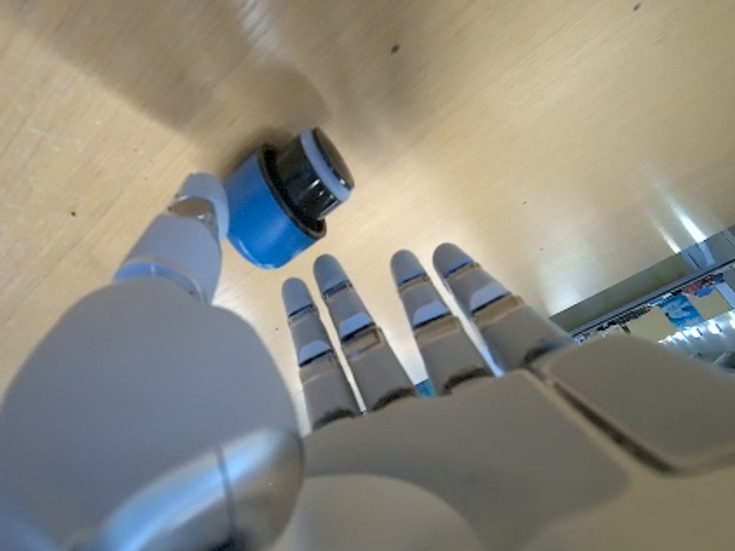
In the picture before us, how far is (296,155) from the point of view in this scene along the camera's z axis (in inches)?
5.75

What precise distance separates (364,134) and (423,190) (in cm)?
8.0

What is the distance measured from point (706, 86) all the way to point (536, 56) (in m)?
0.206

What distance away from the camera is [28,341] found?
0.628ft

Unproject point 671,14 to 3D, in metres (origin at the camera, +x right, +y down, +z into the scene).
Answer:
(0.151, -0.121, 0.236)

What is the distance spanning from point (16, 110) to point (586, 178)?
0.400 meters

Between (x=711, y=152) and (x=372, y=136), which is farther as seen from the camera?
(x=711, y=152)

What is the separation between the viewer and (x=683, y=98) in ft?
1.086

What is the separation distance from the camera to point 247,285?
258 mm

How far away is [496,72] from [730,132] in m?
0.389

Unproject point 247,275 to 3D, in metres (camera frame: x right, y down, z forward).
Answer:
(-0.081, 0.000, 0.248)

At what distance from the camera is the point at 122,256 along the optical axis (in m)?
0.174

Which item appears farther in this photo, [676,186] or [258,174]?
[676,186]

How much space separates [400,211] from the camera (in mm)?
271

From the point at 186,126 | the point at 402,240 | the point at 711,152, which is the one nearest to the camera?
the point at 186,126

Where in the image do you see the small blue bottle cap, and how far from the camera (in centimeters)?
[282,204], 14.3 centimeters

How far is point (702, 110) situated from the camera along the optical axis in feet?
1.217

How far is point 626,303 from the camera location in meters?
5.219
